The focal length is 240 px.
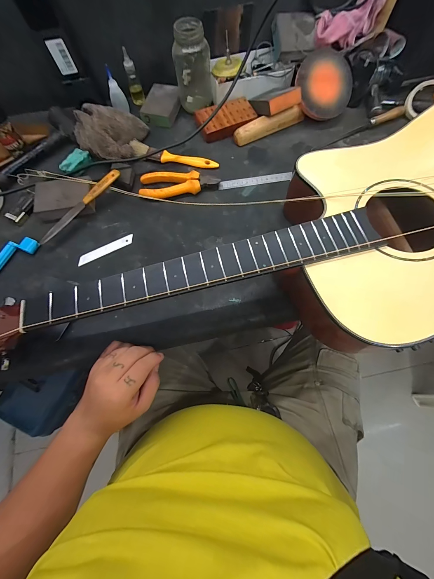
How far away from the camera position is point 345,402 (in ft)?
1.556

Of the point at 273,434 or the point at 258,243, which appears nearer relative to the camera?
the point at 258,243

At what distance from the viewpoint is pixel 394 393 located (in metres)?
1.071

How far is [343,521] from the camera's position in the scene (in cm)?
23.2

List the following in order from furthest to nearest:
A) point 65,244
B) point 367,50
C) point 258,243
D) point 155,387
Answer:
point 367,50 → point 65,244 → point 155,387 → point 258,243

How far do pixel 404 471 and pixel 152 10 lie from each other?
1.561 m

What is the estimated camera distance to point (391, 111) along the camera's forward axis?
50.9cm

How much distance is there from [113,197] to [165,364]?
1.172 feet

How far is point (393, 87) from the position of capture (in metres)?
0.528

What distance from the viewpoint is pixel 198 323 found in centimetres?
38.2

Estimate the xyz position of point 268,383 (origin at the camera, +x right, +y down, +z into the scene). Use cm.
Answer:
(11.7, 21.4, 53.9)

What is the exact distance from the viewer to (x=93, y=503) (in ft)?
0.823

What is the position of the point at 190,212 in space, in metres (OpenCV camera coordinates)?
(-0.050, -0.144, 0.444)

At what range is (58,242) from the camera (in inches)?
16.59

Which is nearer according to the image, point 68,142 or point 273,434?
point 273,434

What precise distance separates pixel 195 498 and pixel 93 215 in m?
0.459

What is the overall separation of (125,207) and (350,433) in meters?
0.610

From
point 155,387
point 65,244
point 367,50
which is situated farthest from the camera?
point 367,50

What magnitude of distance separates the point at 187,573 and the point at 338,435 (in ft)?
1.230

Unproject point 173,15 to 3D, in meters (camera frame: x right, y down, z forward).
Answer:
(-0.083, -0.522, 0.450)

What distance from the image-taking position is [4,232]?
0.439 metres

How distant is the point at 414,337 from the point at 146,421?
467 mm

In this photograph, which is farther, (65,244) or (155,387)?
(65,244)
